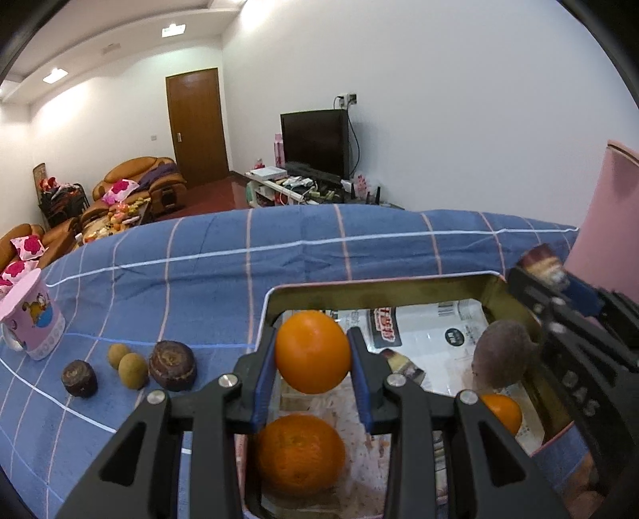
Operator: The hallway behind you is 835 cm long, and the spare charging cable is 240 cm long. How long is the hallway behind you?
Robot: 835 cm
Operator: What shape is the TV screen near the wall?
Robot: Rectangular
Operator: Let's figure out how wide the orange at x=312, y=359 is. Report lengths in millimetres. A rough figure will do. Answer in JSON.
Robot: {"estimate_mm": 35}
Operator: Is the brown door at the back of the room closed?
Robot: Yes, the brown door is closed.
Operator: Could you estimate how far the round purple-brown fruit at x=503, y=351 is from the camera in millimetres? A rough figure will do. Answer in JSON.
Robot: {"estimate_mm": 115}
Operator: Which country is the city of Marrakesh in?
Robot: Morocco
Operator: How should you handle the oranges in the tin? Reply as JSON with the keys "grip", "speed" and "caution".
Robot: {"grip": "gentle, around the middle", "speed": "slow", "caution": "avoid squeezing hard enough to bruise the fruit"}
